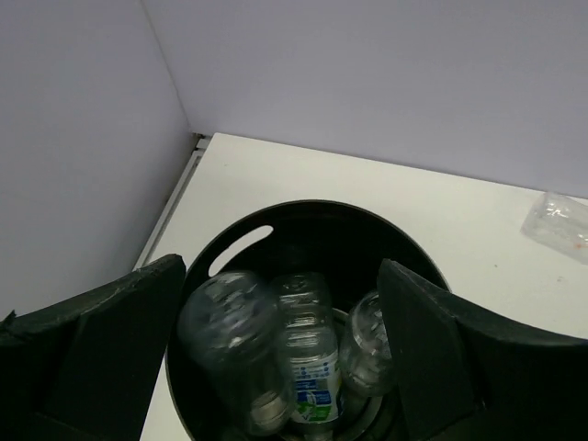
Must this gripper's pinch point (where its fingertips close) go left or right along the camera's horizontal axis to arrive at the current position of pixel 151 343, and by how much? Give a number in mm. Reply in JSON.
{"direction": "left", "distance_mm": 42}

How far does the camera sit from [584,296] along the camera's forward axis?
46.9cm

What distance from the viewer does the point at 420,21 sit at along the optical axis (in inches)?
15.40

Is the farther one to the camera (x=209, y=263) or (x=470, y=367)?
(x=209, y=263)

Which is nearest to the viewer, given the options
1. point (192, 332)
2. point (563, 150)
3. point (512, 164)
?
point (192, 332)

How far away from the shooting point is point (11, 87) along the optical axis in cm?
34.4

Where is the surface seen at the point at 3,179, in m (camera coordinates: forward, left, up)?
(0.355, 0.289, 0.044)

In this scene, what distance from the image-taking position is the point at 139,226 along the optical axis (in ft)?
1.89

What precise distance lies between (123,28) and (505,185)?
1.930ft

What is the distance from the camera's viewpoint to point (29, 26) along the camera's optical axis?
34.9 cm

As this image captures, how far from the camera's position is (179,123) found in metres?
0.62

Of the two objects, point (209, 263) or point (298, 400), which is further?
point (298, 400)

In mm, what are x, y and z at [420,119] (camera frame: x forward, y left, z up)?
(502, -176, 145)

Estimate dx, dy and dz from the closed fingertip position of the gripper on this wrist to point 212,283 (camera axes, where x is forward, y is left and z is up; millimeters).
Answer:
(106, 51, -25)

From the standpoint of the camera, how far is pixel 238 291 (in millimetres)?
249

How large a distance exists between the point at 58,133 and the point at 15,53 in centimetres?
8.6

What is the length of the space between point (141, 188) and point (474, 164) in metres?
0.51

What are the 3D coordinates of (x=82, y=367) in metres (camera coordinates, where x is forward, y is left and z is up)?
(0.081, 0.048, -0.033)

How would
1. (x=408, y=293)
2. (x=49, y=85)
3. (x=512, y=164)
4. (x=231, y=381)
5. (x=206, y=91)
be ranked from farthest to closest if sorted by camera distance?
(x=206, y=91) → (x=512, y=164) → (x=49, y=85) → (x=231, y=381) → (x=408, y=293)

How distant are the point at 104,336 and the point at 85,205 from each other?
0.44m

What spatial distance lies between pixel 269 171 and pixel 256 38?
0.20 metres

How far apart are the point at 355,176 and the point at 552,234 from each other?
0.30 meters

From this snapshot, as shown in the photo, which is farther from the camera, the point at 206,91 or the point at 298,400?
the point at 206,91

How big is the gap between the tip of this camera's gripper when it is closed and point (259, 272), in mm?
204

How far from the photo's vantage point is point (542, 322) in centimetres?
45.6

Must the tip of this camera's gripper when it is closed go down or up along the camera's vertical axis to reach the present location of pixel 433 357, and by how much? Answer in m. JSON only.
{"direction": "down", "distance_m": 0.017}

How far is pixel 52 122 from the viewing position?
15.47 inches
